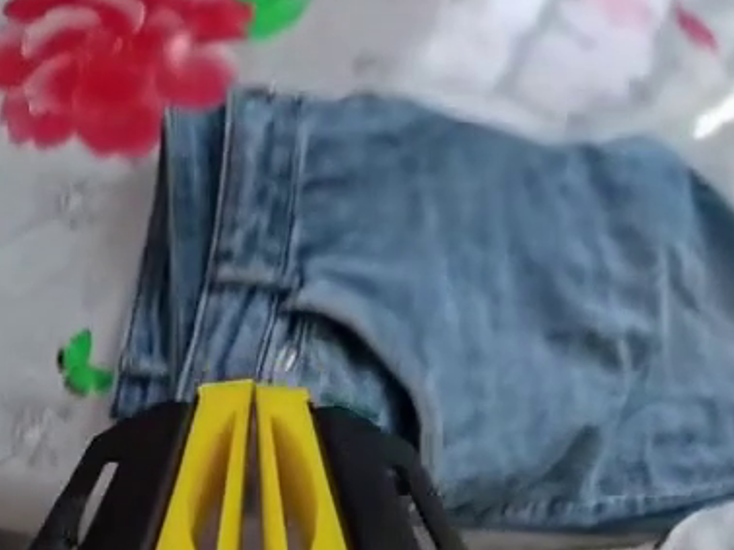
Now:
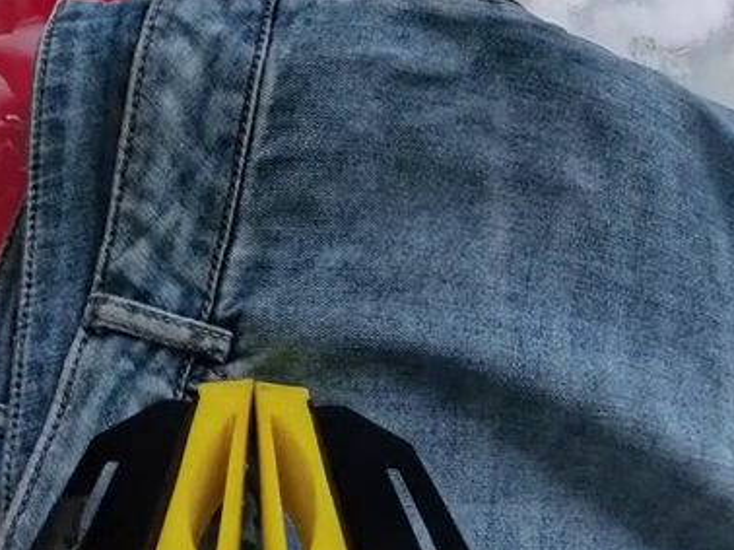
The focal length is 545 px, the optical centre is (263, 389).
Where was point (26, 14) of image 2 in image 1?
out of view
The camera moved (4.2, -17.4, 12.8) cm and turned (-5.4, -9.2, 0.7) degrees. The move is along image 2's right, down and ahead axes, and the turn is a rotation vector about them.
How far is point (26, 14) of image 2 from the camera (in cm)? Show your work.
Match in image 1: out of view, so can't triangulate
Depth by eye: about 21.0 cm
